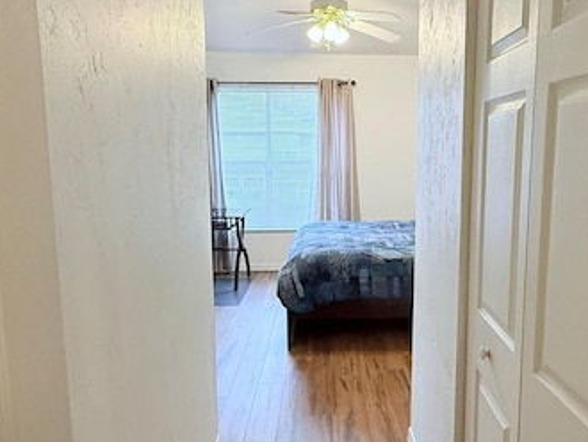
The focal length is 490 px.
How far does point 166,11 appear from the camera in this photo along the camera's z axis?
162 cm

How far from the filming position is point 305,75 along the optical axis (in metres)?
5.46

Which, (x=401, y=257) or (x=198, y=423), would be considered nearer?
(x=198, y=423)

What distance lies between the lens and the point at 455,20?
1520 millimetres

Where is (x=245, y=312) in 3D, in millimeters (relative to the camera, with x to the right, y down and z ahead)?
(-401, 802, 4390)

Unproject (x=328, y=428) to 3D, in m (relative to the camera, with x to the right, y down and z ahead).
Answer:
(0.20, 1.07, 2.55)

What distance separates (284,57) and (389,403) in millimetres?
3989

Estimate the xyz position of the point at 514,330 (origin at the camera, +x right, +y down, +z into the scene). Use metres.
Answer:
(0.54, 0.27, 1.15)

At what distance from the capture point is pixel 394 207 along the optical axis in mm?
5649

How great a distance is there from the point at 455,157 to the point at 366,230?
112 inches

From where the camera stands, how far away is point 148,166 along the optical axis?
57.7 inches

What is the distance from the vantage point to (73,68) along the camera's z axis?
1035 mm

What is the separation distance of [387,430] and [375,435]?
0.27 feet

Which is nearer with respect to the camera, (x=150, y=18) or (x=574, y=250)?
(x=574, y=250)

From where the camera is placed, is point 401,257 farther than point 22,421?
Yes

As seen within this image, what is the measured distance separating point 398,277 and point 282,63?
3.11 m

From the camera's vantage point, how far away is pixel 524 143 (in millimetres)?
1069

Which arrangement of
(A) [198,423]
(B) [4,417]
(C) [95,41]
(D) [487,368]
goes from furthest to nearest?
(A) [198,423], (D) [487,368], (C) [95,41], (B) [4,417]

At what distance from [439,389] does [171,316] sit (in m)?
1.01

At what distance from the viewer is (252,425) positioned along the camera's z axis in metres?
2.63

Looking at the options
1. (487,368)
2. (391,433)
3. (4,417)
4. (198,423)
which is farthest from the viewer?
(391,433)

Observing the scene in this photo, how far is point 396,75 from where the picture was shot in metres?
5.41

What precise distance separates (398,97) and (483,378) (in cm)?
455
